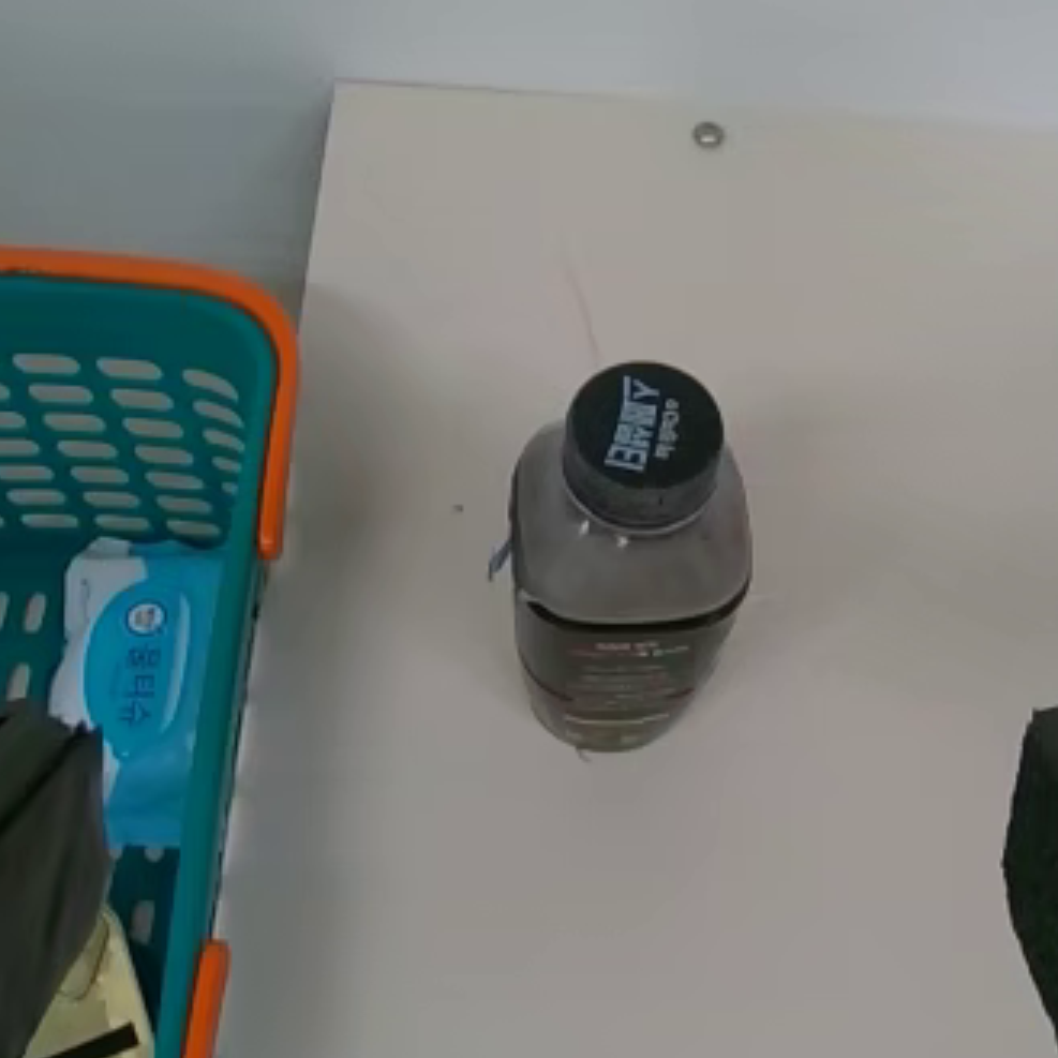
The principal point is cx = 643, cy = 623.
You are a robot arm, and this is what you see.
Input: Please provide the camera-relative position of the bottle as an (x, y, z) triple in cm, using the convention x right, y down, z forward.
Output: (-0.5, -2.9, 30.8)
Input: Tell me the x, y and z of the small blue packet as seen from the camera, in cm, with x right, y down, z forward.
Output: (-22.2, -0.9, 55.1)
